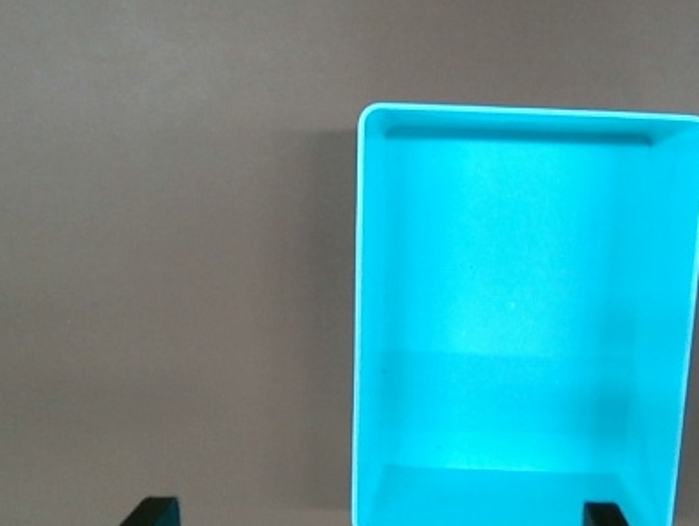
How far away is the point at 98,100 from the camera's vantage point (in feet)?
1.926

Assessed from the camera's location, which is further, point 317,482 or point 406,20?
point 317,482

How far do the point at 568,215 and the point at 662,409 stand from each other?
6.67 inches

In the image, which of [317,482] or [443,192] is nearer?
[443,192]

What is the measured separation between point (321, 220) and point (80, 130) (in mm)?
212

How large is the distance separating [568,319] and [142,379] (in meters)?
0.373

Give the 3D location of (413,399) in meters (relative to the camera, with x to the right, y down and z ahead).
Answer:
(0.056, 0.118, 0.588)

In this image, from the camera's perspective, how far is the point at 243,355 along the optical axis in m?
0.606

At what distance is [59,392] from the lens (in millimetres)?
634

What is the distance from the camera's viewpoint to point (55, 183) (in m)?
0.604

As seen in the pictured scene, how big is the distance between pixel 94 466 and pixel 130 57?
14.11 inches

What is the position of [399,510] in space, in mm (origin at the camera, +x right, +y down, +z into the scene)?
(39, 193, 530)

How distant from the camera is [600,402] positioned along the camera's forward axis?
564 mm

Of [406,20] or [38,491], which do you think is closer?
[406,20]

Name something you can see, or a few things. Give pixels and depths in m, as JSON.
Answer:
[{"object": "turquoise bin", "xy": [526, 282], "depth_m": 0.559}]

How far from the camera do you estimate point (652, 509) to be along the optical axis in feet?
1.610

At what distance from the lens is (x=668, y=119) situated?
1.383 ft

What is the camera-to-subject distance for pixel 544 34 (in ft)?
1.733
